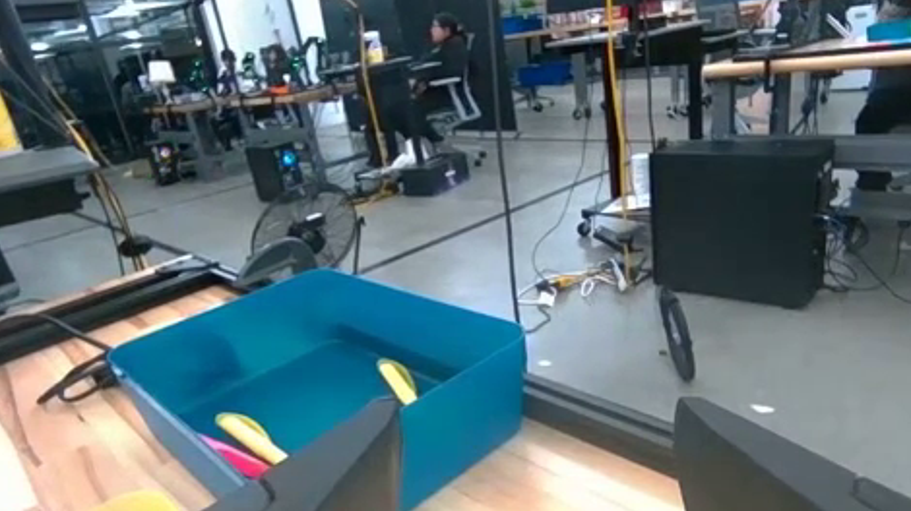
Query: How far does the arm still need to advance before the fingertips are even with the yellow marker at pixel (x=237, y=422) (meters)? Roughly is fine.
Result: 0.26 m
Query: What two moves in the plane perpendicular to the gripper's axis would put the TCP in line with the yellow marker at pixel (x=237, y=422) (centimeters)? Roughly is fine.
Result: Left: 17 cm, then down: 15 cm
